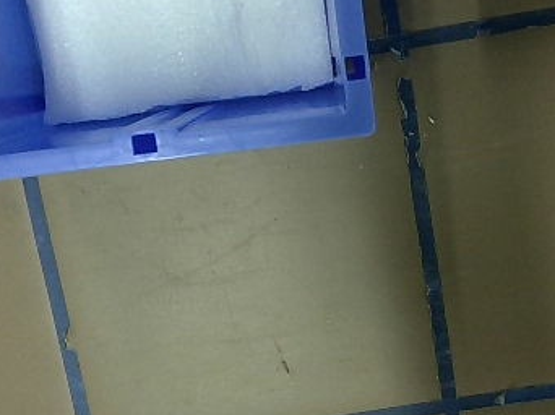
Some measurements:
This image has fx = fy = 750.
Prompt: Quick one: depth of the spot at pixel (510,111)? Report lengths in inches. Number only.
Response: 17.9

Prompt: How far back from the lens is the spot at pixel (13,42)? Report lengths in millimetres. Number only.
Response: 416

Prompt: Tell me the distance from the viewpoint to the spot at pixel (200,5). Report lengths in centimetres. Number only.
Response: 42.2

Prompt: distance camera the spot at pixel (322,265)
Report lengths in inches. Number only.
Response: 18.9

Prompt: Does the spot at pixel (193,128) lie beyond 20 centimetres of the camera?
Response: Yes

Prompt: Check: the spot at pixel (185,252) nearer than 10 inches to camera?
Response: No

